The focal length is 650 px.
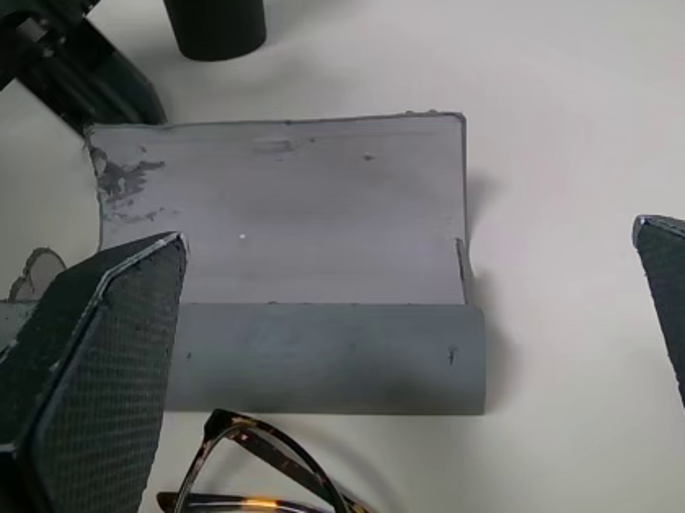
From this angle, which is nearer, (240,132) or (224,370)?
(224,370)

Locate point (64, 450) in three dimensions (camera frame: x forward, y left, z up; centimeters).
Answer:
(6.2, 2.6, -1.8)

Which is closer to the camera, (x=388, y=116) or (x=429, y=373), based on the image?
(x=429, y=373)

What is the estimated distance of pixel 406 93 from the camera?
349 mm

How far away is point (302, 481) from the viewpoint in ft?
0.58

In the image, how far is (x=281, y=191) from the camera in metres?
0.25

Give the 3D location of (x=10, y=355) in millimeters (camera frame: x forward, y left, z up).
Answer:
(65, 33, -10)

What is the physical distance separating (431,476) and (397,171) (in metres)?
0.11

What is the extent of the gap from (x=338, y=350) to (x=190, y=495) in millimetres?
57

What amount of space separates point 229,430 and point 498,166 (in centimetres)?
17.0

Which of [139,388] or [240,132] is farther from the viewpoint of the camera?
[240,132]

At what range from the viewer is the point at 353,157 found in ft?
0.79

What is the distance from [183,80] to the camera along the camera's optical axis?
39.2 centimetres

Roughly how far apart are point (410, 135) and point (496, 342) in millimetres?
80

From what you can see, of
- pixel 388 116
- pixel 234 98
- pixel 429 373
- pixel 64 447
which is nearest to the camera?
pixel 64 447

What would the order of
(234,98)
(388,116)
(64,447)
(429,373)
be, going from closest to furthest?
1. (64,447)
2. (429,373)
3. (388,116)
4. (234,98)

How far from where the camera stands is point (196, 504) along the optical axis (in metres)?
0.18

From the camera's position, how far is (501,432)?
7.31 inches

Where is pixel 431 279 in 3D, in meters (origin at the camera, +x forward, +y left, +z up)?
(0.230, -0.032, -0.008)

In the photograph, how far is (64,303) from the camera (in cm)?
7.1

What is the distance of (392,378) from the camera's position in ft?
0.58

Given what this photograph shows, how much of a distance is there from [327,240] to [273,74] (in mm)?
180
